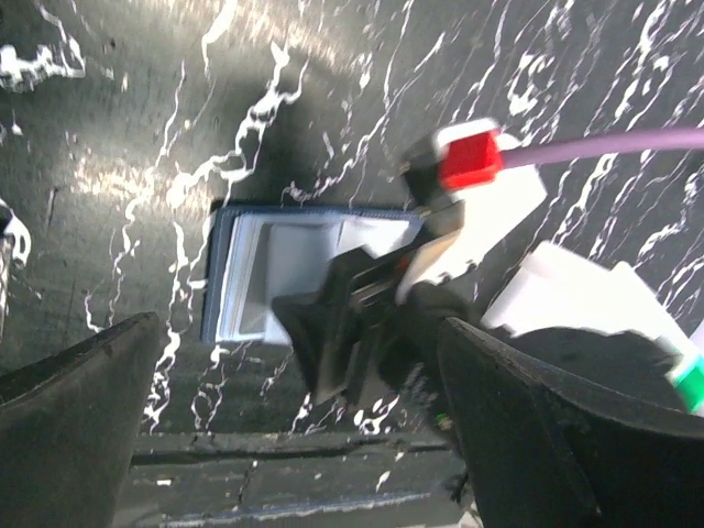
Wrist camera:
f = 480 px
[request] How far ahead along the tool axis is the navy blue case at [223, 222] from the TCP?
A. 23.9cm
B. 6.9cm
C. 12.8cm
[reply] C.
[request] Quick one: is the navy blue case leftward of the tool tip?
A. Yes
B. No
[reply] A.
